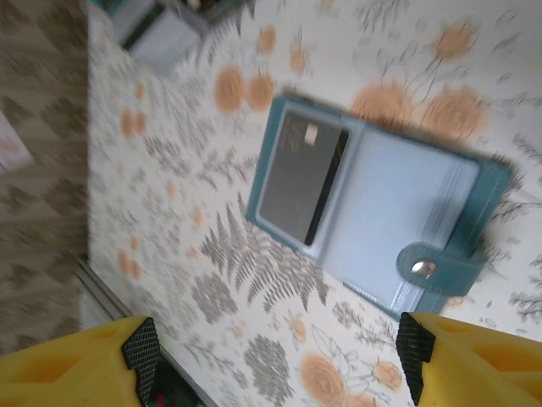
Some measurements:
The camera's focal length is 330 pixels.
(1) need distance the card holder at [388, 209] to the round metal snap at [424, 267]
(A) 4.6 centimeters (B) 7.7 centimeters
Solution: (A) 4.6 centimeters
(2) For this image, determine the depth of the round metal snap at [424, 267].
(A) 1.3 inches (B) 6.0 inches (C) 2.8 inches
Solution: (B) 6.0 inches
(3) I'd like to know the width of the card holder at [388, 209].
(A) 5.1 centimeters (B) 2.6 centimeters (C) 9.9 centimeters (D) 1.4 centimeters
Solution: (C) 9.9 centimeters
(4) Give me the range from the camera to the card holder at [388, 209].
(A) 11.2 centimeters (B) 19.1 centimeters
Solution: (B) 19.1 centimeters
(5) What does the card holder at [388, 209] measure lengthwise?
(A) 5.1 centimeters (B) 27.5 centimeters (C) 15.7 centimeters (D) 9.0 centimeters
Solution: (C) 15.7 centimeters
